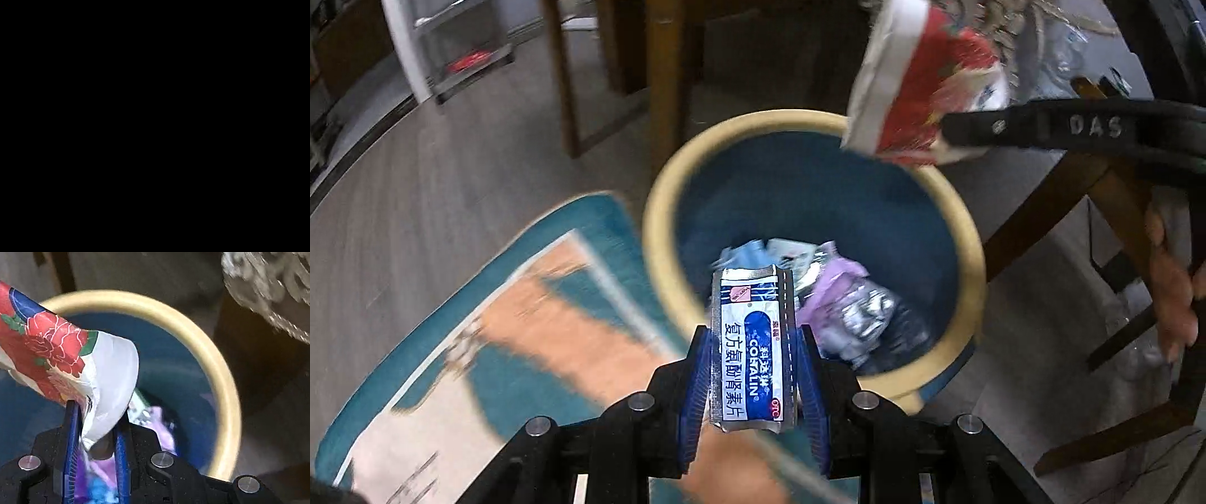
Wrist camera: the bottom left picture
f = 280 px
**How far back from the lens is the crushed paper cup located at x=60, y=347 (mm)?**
81 mm

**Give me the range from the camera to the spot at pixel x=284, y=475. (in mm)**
451 mm

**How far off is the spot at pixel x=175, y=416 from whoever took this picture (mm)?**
377 mm

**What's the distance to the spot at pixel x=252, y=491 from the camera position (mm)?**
74 mm

